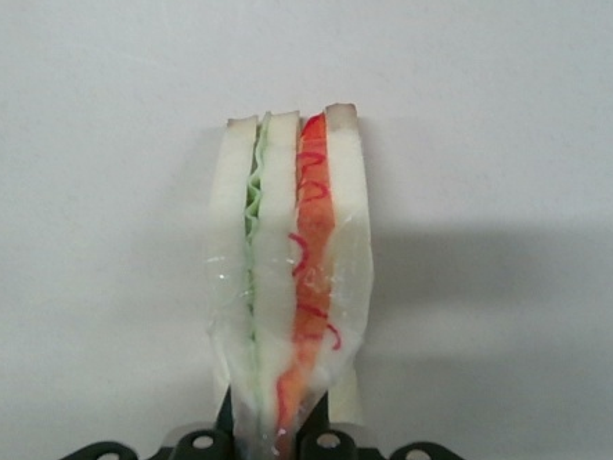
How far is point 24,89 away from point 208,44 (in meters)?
0.072

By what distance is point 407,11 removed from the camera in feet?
0.646

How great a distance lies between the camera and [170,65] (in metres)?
0.202

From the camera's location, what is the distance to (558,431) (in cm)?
22.3

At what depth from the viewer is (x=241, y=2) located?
19.8 centimetres

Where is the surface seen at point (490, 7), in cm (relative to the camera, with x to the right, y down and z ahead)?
(6.8, -8.3, 19.6)

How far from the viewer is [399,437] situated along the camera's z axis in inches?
8.85

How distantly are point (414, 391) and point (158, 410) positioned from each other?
0.107m

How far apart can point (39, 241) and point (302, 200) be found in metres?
0.124

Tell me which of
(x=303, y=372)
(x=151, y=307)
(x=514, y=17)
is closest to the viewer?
(x=303, y=372)

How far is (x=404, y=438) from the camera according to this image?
0.225 metres

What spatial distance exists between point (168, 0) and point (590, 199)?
0.178 meters

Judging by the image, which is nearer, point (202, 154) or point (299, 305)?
point (299, 305)

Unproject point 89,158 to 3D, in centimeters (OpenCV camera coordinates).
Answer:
(-8.3, -2.8, 20.8)

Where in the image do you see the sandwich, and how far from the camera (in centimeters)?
[291,249], 14.1 centimeters

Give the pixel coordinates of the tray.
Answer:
[540,96]

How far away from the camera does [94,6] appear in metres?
0.199

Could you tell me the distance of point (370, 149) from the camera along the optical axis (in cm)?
20.6

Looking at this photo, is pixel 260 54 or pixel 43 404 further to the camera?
pixel 43 404
